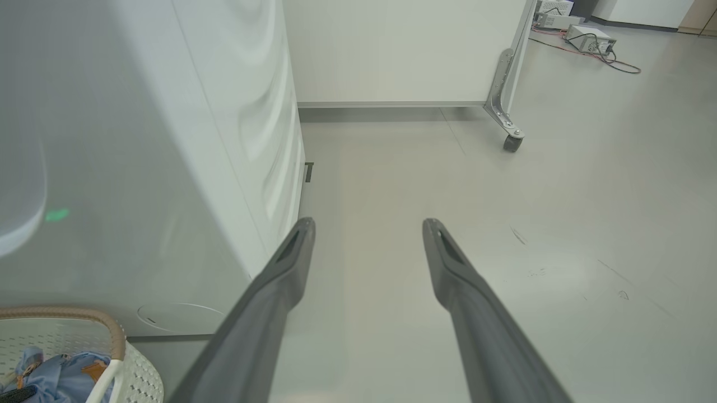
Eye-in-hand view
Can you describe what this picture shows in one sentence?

Two gray gripper fingers point over a shiny pale floor, with a large white appliance-like object and a basket on the left and a white panel on a wheeled stand ahead.

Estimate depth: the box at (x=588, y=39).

149.9 centimeters

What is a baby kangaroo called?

A joey

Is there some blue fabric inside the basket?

Yes, there is blue fabric in the basket.

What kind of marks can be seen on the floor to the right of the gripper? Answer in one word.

Scuffs

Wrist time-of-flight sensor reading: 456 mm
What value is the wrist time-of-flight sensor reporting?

The wrist time-of-flight sensor is reporting 456 mm.

